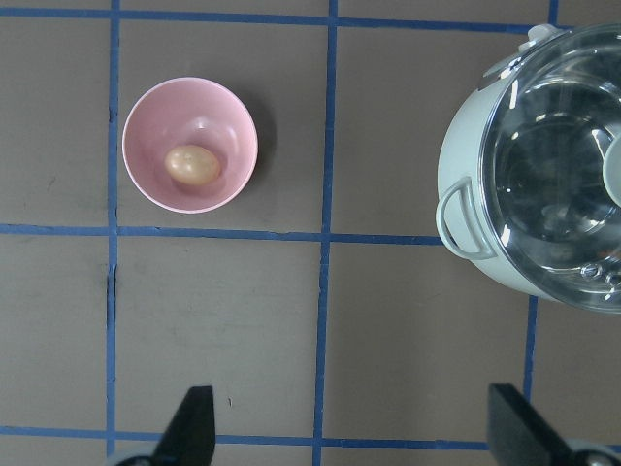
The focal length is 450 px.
Q1. Does the pot at pixel (529, 167) show up to the right of the hand in the frame? Reply YES or NO.
A1. YES

Q2. which way does the pot at pixel (529, 167) need to move to get to the pink bowl at pixel (184, 111)? left or right?
A2. left

Q3. In the image, which vertical direction moves the gripper toward the pot at pixel (529, 167)?
A3. up

Q4. Compared to the pot at pixel (529, 167), does the egg at pixel (192, 165) lie to the left or the right in this wrist-camera image?
A4. left

